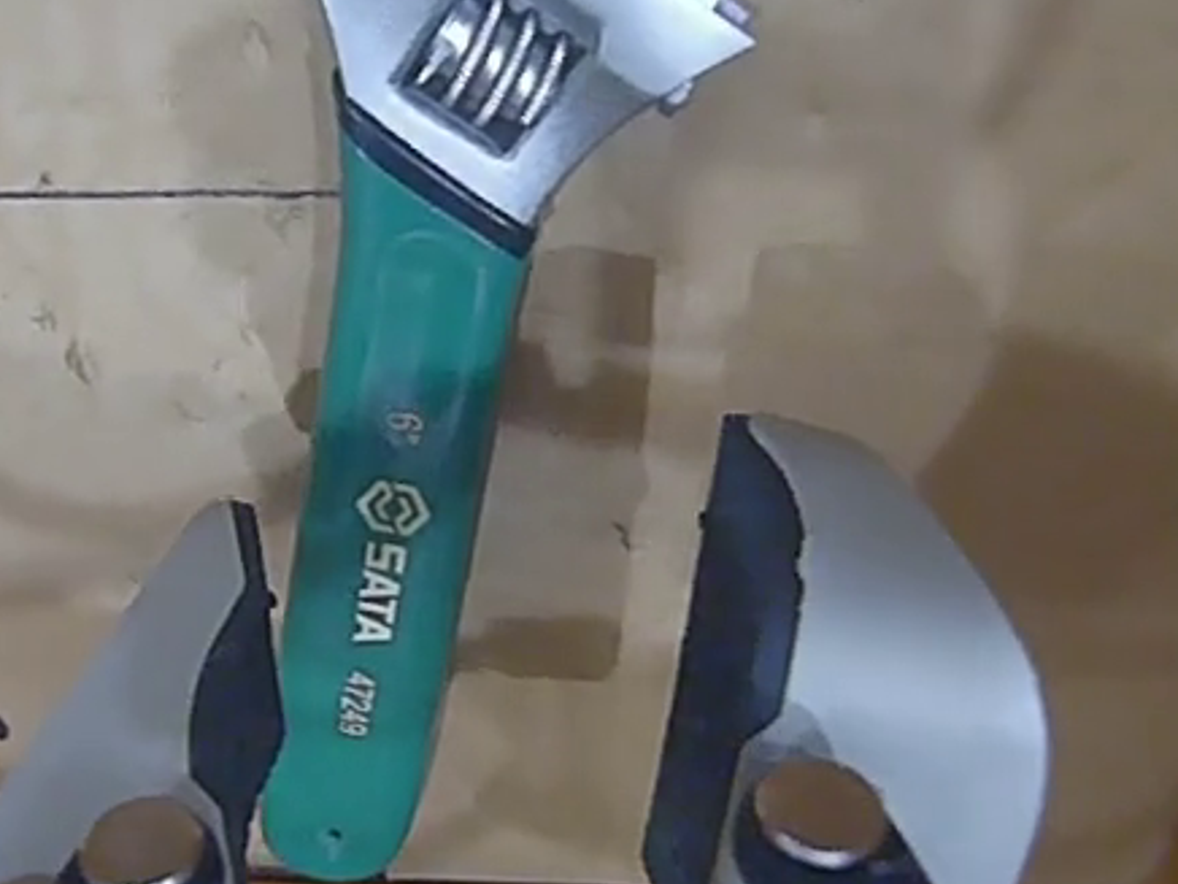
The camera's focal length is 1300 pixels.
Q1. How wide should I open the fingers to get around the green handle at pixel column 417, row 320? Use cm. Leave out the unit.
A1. 1.8

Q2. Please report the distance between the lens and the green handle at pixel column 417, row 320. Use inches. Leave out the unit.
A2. 4.9

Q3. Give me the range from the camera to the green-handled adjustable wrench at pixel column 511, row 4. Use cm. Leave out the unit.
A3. 10.7

